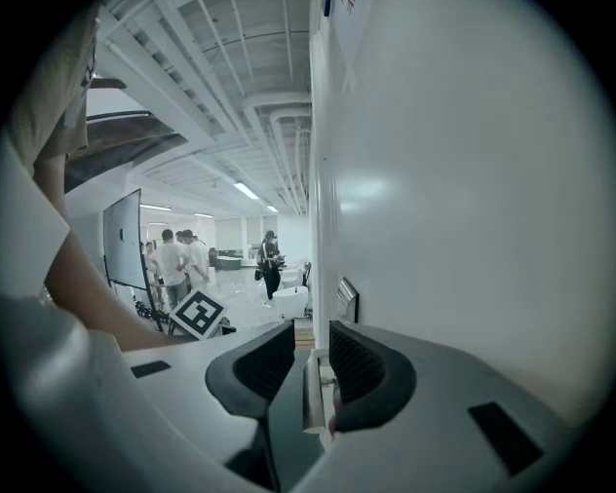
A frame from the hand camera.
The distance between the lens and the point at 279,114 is 1.0 m.
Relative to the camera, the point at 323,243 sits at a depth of 0.3 m.
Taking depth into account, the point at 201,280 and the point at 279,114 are 2.6 m apart.
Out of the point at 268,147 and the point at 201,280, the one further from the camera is the point at 201,280.
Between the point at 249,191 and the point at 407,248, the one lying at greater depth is the point at 249,191.
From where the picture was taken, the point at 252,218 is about 4.6 m away.
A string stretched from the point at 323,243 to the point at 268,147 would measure 1.6 m.
